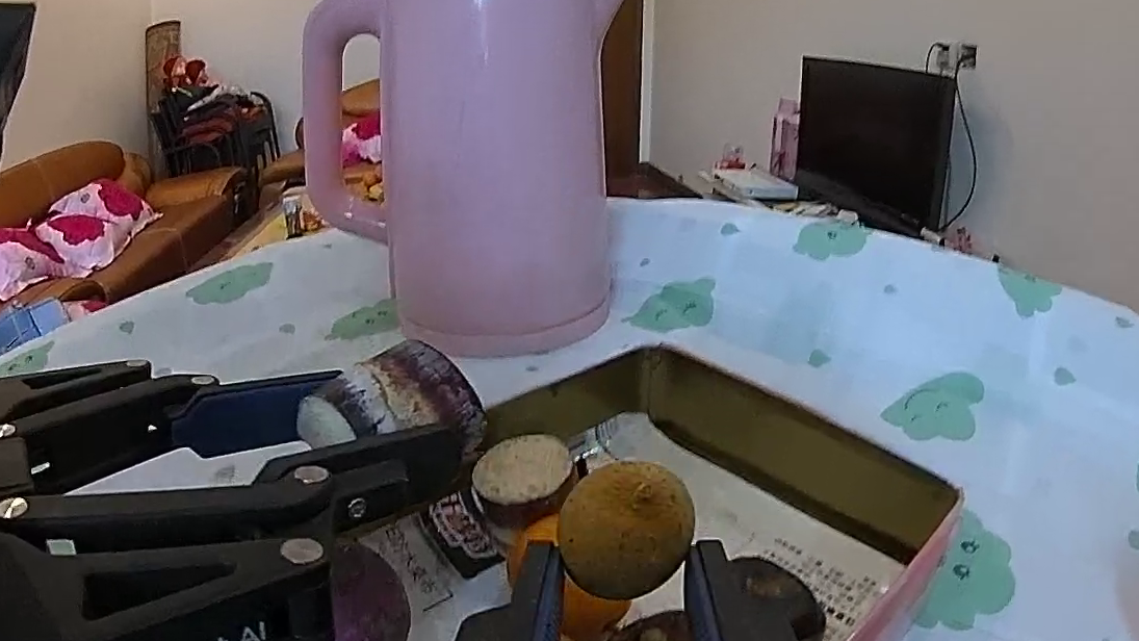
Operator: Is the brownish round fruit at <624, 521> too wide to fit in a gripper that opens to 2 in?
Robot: no
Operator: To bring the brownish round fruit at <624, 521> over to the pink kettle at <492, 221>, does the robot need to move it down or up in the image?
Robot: up
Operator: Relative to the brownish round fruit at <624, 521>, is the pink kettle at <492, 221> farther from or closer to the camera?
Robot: farther
